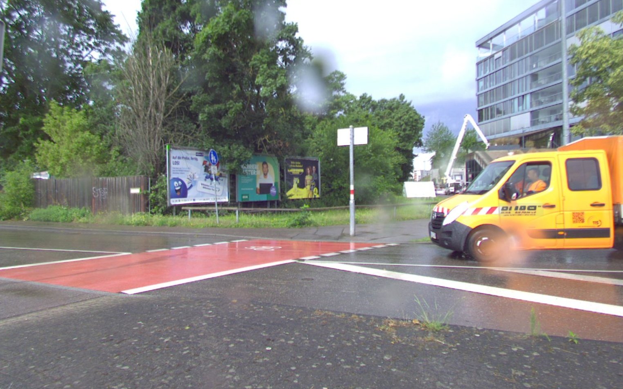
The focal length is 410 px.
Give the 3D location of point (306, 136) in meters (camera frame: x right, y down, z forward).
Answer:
(-0.33, -3.38, 24.39)

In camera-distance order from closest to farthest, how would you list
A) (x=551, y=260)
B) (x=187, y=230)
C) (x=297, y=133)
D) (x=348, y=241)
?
(x=551, y=260), (x=348, y=241), (x=187, y=230), (x=297, y=133)

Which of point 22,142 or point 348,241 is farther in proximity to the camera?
point 22,142

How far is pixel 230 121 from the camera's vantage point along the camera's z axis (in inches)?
762

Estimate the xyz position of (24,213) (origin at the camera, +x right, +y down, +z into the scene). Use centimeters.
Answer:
(-1468, 95, 1989)

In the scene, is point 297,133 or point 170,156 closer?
point 170,156

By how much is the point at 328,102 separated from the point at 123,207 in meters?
27.7

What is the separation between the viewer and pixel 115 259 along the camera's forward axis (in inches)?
711

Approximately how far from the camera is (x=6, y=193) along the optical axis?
1895 cm

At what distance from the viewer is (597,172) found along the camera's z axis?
837cm

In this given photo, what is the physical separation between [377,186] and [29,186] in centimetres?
1967

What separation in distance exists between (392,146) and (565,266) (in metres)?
22.5

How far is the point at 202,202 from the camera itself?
19369 mm

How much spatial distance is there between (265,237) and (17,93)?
27.8 metres

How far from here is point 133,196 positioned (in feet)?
57.7

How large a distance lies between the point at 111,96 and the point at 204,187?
768cm

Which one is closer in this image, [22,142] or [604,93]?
[604,93]

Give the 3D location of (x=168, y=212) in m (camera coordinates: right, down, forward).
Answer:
(-6.55, 0.81, 18.25)

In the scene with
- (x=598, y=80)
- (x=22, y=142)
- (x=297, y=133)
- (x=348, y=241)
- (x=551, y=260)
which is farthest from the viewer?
(x=22, y=142)

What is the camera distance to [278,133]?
20.2 meters

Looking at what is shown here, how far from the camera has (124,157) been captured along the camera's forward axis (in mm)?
22659

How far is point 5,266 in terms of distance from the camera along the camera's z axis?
7.54 meters

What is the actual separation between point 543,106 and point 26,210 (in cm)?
6872
